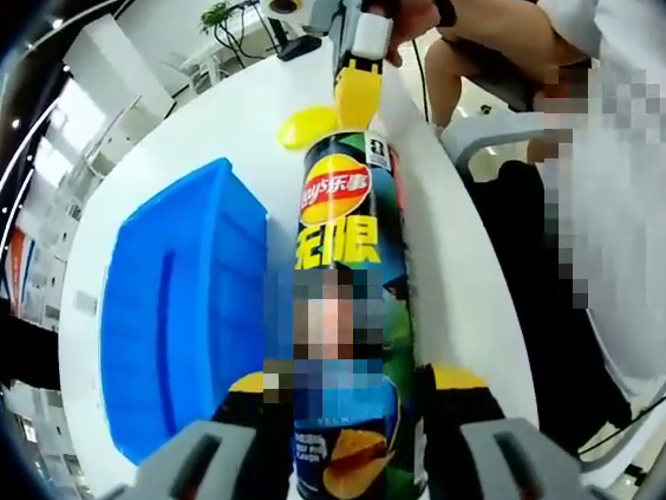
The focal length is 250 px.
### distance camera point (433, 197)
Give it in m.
Roughly 0.179 meters.

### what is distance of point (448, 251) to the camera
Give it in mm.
About 160 millimeters.

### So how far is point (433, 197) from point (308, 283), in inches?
It comes to 5.1 inches.

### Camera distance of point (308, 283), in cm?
The depth is 10.1 centimeters.

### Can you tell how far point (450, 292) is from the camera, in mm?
About 149 millimeters.

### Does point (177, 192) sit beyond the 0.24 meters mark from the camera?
no

